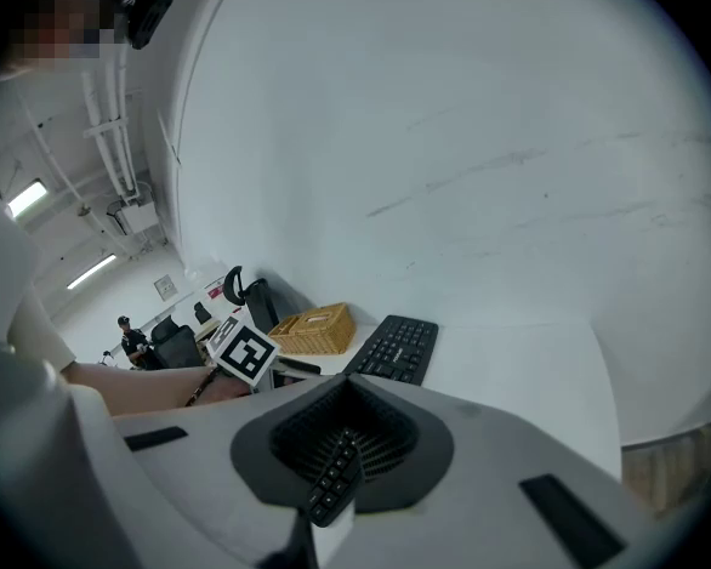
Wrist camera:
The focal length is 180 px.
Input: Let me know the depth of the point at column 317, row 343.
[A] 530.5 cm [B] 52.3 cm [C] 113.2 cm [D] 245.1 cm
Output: [B] 52.3 cm
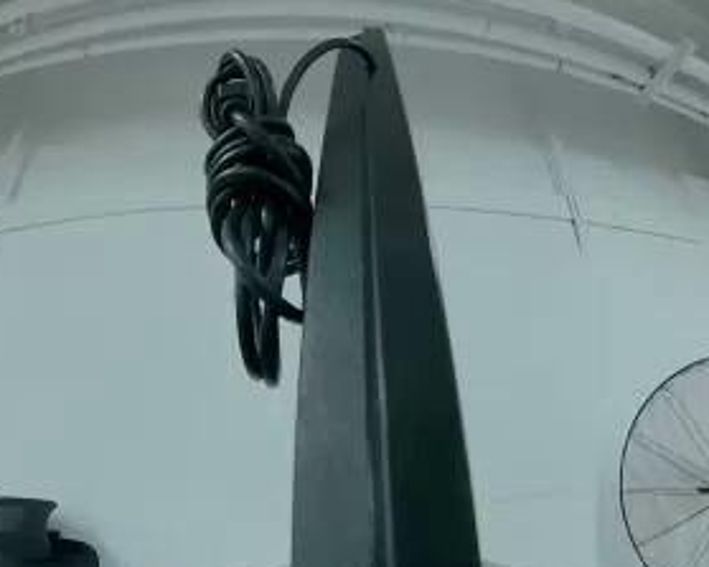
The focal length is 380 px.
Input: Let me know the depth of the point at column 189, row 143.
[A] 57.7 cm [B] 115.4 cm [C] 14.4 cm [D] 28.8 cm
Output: [A] 57.7 cm
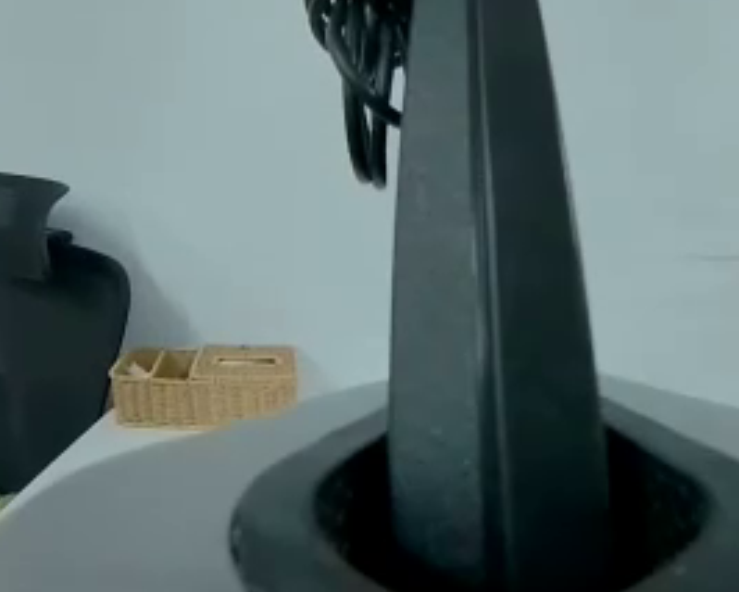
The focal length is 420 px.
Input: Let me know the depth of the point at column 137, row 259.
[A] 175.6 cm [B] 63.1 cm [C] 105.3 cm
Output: [B] 63.1 cm
